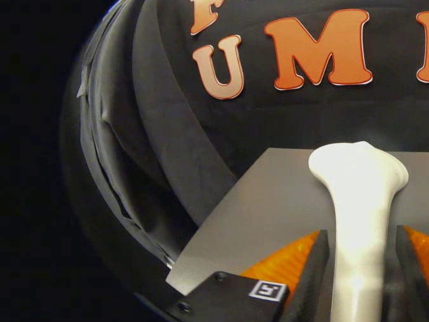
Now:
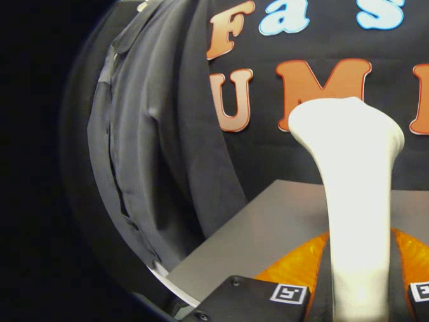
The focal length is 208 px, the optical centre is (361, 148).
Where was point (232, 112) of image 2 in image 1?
[225, 80]
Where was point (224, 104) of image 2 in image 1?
[216, 73]
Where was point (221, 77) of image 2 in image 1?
[208, 48]
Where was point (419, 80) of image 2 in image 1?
[424, 27]
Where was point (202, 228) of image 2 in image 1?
[192, 218]
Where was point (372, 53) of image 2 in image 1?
[368, 2]
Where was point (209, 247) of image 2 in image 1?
[200, 237]
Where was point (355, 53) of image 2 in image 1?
[349, 4]
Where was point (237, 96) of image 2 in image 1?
[228, 63]
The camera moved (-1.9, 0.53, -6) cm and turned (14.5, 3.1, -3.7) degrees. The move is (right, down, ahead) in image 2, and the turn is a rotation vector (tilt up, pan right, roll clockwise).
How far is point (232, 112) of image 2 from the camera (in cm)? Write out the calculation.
Same point in image 1: (225, 80)
Lens distortion: too large to triangulate
Estimated depth ≈ 80.6 cm
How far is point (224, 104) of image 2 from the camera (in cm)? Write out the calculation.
Same point in image 1: (216, 73)
Lens distortion: too large to triangulate
Estimated depth ≈ 79.5 cm
